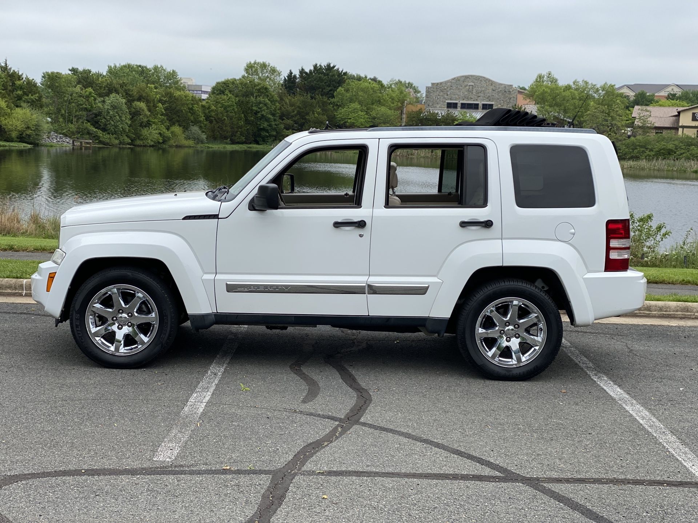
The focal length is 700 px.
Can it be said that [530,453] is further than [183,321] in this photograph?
No

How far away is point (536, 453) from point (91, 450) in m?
2.80

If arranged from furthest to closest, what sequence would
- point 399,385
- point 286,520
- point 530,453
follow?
point 399,385 → point 530,453 → point 286,520

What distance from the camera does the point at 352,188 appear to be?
643 centimetres

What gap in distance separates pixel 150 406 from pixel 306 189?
318 cm

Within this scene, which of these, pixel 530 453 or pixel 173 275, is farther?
pixel 173 275

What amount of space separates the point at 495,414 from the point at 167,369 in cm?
283

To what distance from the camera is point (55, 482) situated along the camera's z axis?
3908 mm

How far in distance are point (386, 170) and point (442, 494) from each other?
294 centimetres

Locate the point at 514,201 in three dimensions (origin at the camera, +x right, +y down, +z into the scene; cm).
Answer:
(139, -51, 593)

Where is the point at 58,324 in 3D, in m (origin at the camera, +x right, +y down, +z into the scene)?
(-2.87, 0.63, 6.97)

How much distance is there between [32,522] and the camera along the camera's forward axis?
11.4 feet

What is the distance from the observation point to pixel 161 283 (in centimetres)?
602

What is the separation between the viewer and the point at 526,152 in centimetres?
600

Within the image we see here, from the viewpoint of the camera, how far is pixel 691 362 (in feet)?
22.6

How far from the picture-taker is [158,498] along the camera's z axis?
12.3ft

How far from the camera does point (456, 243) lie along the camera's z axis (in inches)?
233

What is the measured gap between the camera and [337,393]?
5598 millimetres

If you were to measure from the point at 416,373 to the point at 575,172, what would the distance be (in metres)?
2.22

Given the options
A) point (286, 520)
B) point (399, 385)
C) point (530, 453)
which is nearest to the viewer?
point (286, 520)

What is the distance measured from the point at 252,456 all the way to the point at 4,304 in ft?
18.1

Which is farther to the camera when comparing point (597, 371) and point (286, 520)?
point (597, 371)

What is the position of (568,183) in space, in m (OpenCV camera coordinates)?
(1.86, -0.66, 5.96)
